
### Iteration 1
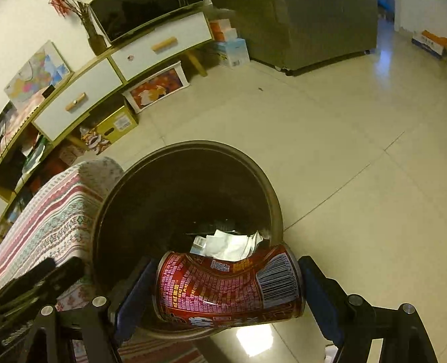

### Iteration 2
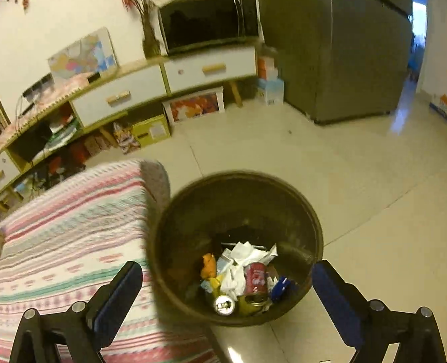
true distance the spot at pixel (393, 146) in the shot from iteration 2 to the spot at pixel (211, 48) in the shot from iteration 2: 106 cm
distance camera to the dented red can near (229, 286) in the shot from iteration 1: 8 cm
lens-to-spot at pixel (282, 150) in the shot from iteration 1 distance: 60 cm
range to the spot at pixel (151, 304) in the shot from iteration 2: 20 cm
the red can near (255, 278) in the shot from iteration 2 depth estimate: 38 cm
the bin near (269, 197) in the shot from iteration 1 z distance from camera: 21 cm
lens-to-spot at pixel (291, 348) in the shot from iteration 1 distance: 31 cm
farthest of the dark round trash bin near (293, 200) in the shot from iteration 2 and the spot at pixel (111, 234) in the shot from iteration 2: The dark round trash bin near (293, 200) in the shot from iteration 2
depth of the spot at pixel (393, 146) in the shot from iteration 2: 82 cm
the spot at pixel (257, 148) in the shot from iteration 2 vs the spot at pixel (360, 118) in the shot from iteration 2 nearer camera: The spot at pixel (257, 148) in the shot from iteration 2
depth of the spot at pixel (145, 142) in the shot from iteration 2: 98 cm
